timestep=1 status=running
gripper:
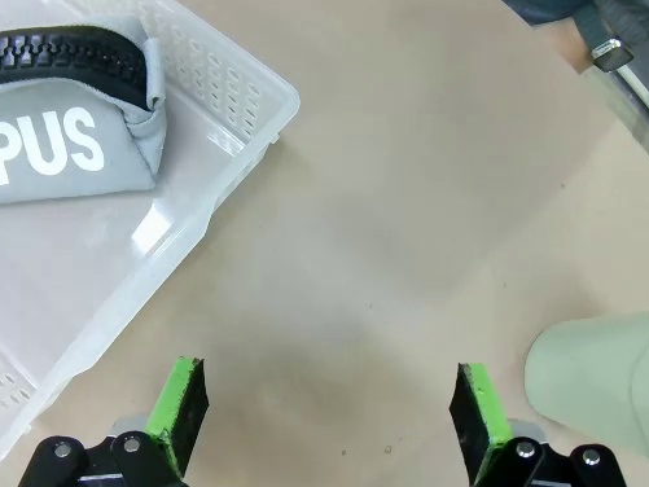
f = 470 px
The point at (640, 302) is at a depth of 25 cm.
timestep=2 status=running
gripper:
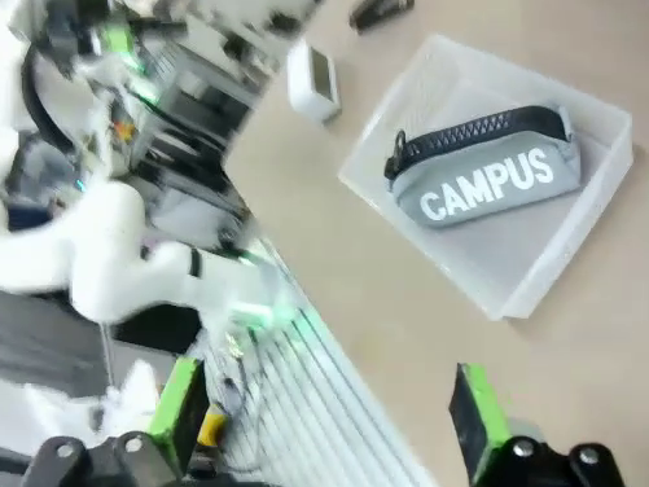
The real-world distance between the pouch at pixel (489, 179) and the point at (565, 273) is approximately 12 cm.
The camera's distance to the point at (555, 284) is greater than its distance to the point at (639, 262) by 7 cm.
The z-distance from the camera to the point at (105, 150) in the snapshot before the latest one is 21 cm.
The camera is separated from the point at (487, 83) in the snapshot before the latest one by 27 cm.
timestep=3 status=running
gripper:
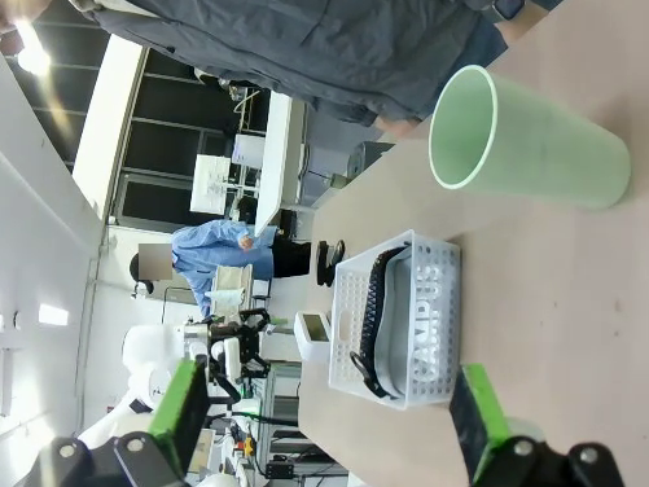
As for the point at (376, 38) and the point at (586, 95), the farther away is the point at (376, 38).
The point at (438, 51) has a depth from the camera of 60 cm.
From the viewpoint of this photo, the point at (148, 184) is 534 cm away.
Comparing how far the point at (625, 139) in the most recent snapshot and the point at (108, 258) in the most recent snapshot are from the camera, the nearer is the point at (625, 139) in the most recent snapshot.
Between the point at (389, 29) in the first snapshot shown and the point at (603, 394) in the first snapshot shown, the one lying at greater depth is the point at (389, 29) in the first snapshot shown.
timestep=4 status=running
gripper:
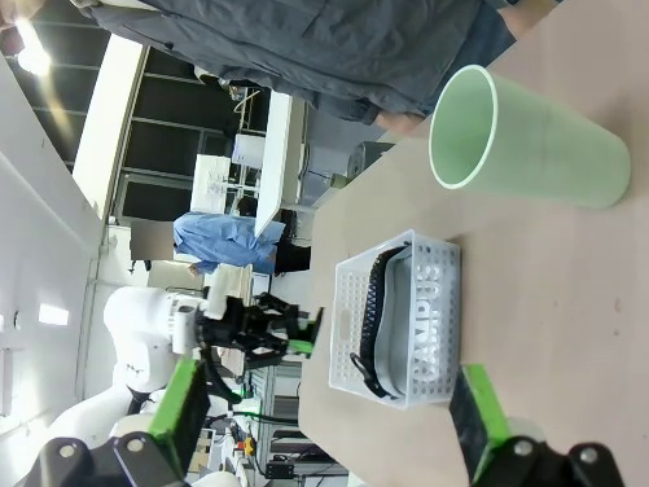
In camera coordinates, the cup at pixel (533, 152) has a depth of 28 cm.
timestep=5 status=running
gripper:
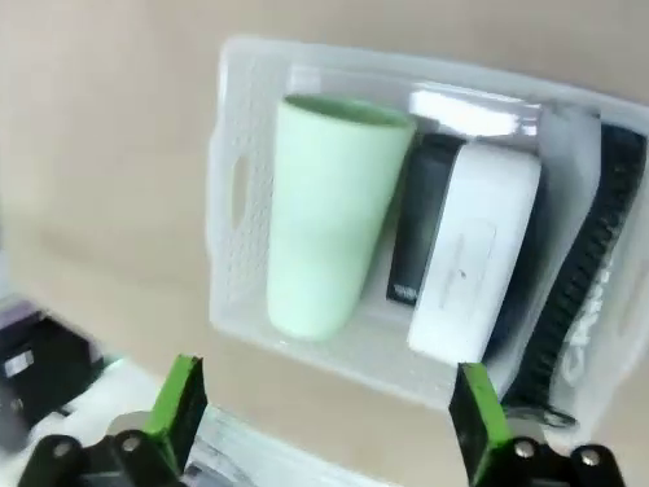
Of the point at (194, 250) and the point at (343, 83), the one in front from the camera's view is the point at (343, 83).
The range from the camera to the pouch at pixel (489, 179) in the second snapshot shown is 43 cm.
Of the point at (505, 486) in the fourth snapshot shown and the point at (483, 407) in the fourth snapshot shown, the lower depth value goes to the point at (505, 486) in the fourth snapshot shown.
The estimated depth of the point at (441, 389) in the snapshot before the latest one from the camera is 52 cm.
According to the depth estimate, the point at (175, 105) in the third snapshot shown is 516 cm from the camera.
